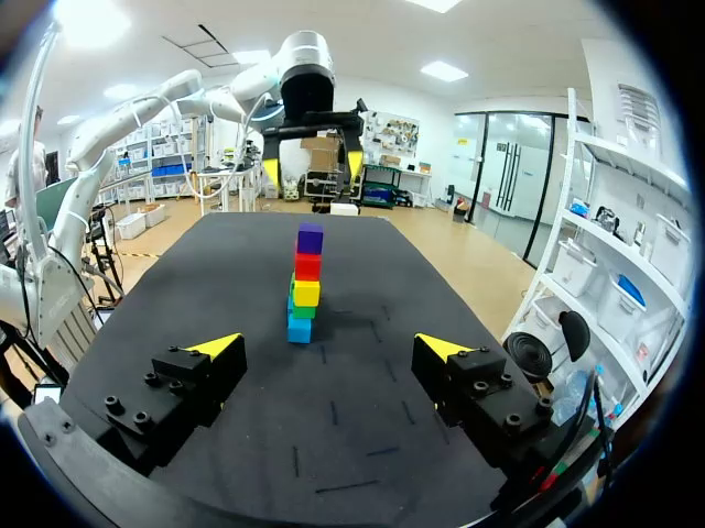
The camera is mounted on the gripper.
Calculate the distance from the surface at 154,299 to the surface at 454,437. Round it. about 50 centimeters
Is it the case that the surface at 359,300 is closer to the camera than the surface at 464,293? Write 1 for yes and 0 for no. 1
depth of the surface at 151,334
Round it. about 25 centimeters
